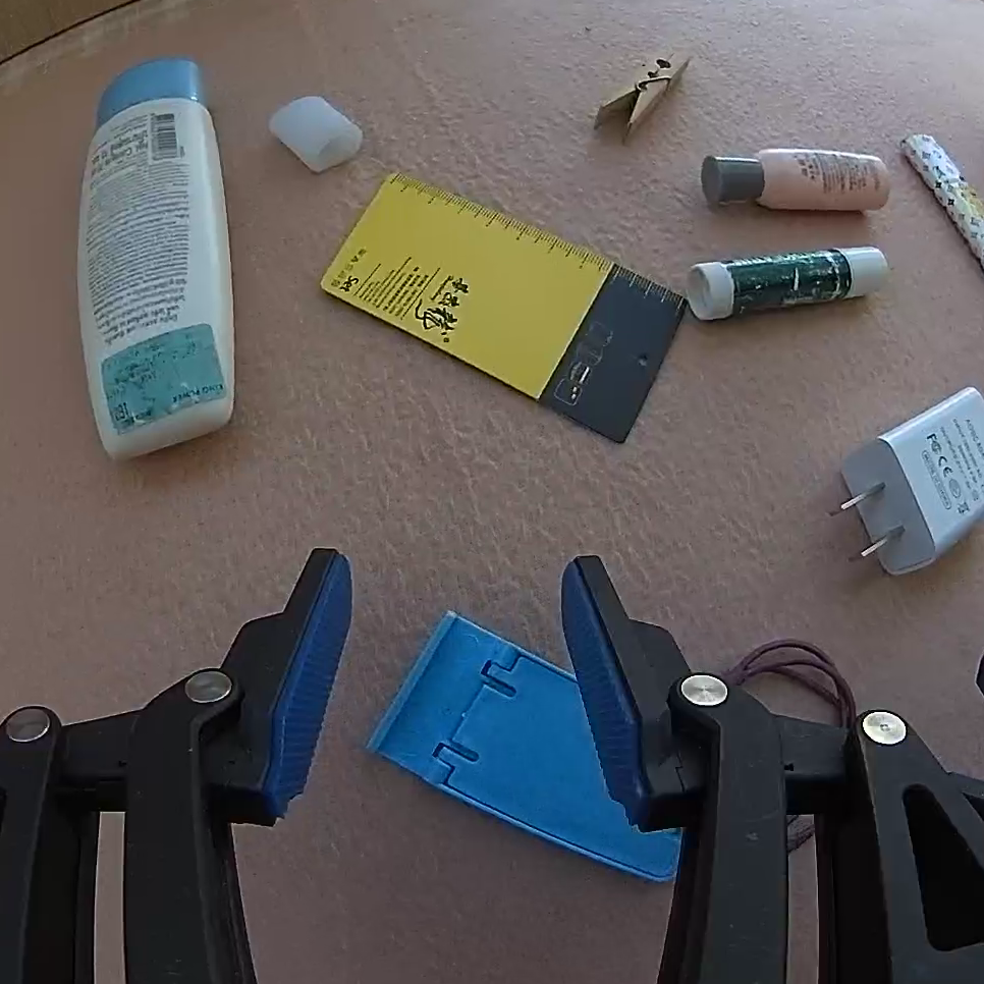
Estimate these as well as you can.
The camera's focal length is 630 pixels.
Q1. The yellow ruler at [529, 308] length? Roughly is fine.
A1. Roughly 96 mm.

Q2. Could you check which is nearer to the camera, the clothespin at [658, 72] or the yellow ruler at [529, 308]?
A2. The yellow ruler.

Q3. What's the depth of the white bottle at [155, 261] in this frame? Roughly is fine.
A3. Roughly 148 mm.

